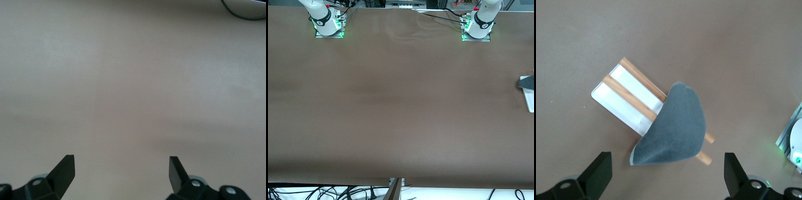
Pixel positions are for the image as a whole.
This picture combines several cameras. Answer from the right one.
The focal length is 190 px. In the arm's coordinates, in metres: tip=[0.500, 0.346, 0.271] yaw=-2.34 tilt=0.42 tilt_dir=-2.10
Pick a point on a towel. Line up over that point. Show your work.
Towel: pixel (672, 131)
Going straight down, the gripper lands at: (627, 114)
Gap right in the picture: about 0.054 m
Gap up in the picture: about -0.015 m
Picture right, in the arm's axes = (cos(yaw), sin(yaw)) = (cos(-2.34), sin(-2.34)) = (-0.696, -0.718)
Picture up, in the arm's axes = (-sin(yaw), cos(yaw)) = (0.718, -0.696)
Move = gap right * picture right + gap up * picture up = 0.054 * (-0.696, -0.718) + (-0.015) * (0.718, -0.696) = (-0.048, -0.028) m
Goal = tip + move = (0.500, 0.346) + (-0.048, -0.028) = (0.452, 0.318) m
Length of the move = sqrt((-0.048)^2 + (-0.028)^2) = 0.056 m
Already lined up (within 0.02 m)? 0.056 >= 0.02, so no
